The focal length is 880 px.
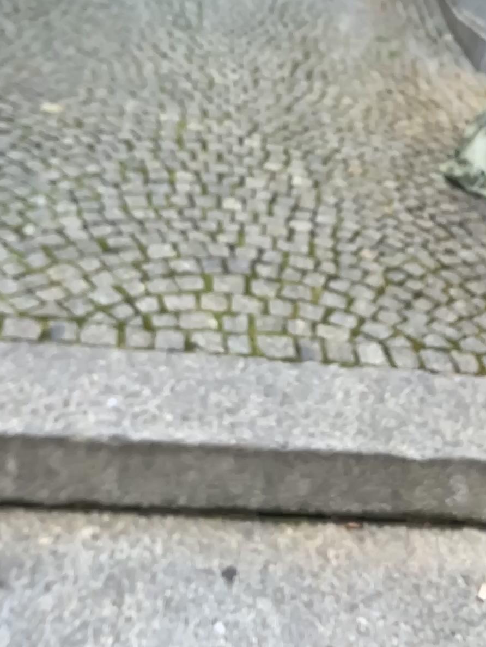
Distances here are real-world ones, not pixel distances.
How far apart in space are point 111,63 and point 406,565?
2038 mm

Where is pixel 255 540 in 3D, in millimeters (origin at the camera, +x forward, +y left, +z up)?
(1403, -19, -334)

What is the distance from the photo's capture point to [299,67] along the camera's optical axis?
3.12 m

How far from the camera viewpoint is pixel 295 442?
4.71ft

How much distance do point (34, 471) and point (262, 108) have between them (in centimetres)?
170

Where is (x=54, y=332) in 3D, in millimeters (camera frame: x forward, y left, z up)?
(1567, 328, -15)

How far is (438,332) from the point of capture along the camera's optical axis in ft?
5.70

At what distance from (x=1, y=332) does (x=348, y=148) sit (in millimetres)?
1325

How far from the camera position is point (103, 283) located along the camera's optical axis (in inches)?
67.7

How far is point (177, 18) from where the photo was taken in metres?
3.40

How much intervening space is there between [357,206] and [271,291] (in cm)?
53

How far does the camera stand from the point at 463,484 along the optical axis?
1454 mm

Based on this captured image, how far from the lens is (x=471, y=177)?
2.38m

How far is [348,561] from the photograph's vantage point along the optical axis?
1.39 meters

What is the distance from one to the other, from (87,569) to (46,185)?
1030 mm

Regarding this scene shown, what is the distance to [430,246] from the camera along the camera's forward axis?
204 cm

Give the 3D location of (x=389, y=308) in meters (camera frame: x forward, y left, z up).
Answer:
(1.78, -0.30, 0.03)

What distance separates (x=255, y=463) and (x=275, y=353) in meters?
0.28
